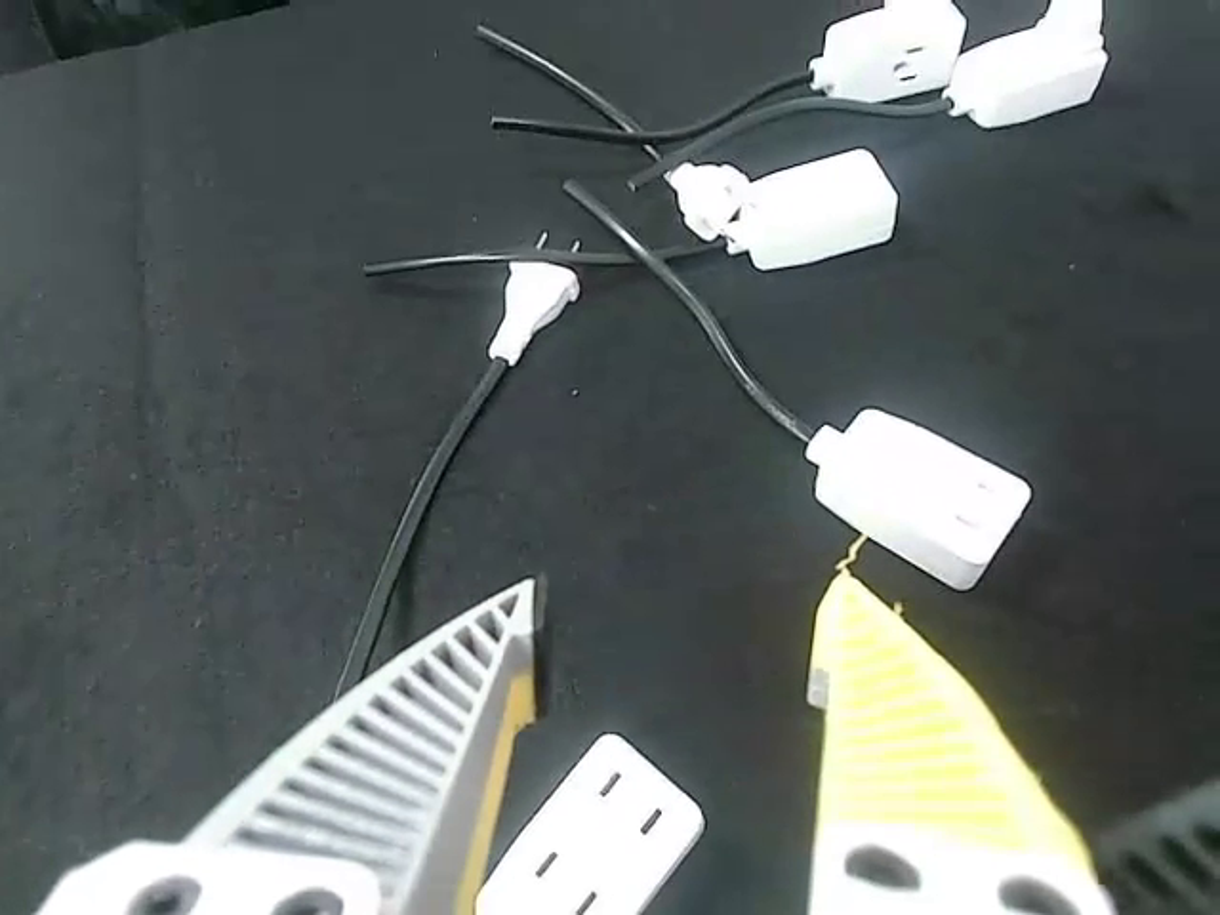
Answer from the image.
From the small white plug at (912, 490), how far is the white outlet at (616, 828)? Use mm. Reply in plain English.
The distance from the small white plug at (912, 490) to the white outlet at (616, 828) is 113 mm.
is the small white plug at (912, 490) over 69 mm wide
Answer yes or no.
No
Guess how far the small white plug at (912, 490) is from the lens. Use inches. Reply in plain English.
In this image, the depth of the small white plug at (912, 490) is roughly 8.9 in.
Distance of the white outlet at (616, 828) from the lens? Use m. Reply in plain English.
The camera sees the white outlet at (616, 828) at a depth of 0.209 m.
